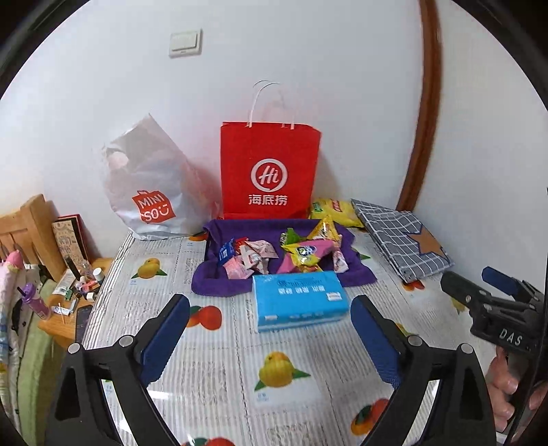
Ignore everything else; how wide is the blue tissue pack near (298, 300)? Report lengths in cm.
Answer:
9.2
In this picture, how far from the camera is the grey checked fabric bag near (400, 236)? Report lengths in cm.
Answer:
56.8
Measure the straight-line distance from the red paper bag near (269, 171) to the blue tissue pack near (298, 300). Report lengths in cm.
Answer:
30.2
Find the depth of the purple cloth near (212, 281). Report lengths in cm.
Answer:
36.8
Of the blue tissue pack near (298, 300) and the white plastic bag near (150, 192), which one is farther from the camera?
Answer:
white plastic bag
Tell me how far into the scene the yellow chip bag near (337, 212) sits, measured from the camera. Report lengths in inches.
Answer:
23.8
